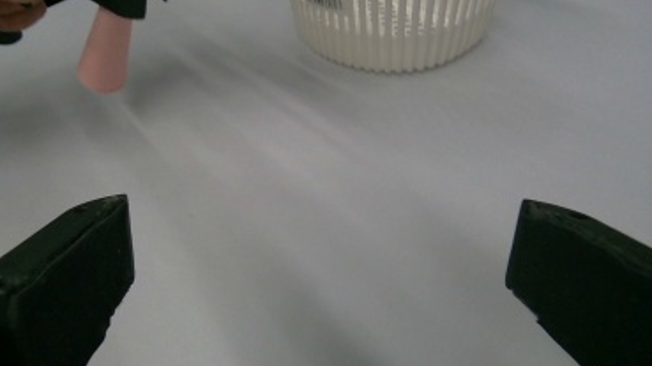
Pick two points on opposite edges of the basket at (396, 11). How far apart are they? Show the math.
Real size ≈ 13.4 cm
Edges: (294, 19), (490, 19)
Size in pixels = 490 - 294 = 196 px
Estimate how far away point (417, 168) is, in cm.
21.3
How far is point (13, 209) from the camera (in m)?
0.26
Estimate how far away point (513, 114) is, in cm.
22.4
